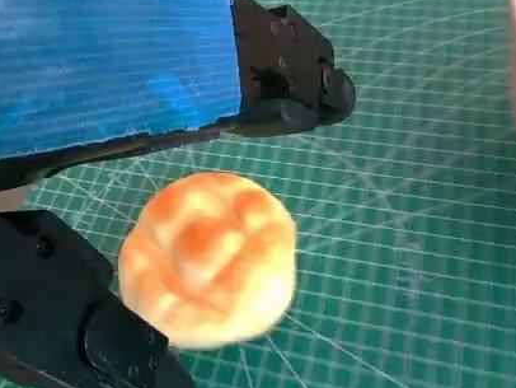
<question>Planning a pinch grasp: is the round bread bun @ (205,256) narrower than the 160 mm finger gap?</question>
<answer>Yes.</answer>
<question>So how far away from us is the round bread bun @ (205,256) in this picture? [millimetres]</question>
<answer>194 mm.</answer>
